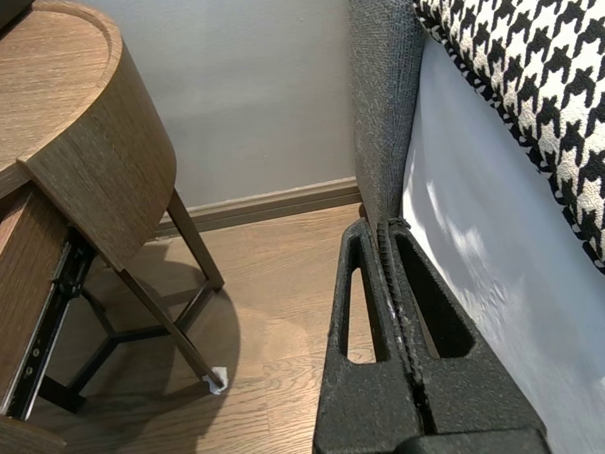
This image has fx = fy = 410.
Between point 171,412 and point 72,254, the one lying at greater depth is point 171,412.
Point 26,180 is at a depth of three hundred twenty-four millimetres.
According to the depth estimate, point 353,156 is seven hundred eighty-one millimetres from the camera.
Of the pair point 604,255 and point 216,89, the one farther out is point 216,89.
